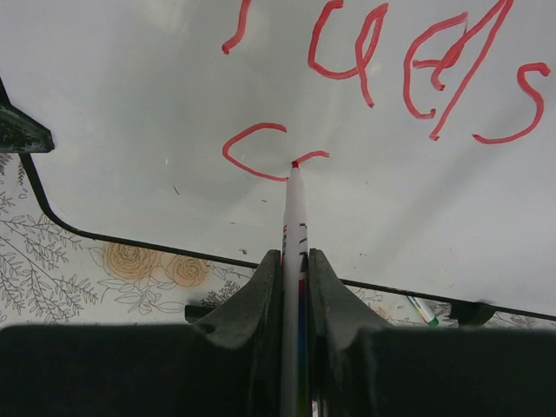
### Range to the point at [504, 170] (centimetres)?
17.6 centimetres.

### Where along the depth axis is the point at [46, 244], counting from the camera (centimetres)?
26.5 centimetres.

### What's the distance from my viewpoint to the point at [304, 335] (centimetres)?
10.1 centimetres.

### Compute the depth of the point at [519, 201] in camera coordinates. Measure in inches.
7.5 inches.

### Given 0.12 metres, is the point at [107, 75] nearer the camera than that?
Nope.

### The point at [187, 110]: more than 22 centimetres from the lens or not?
Nope.

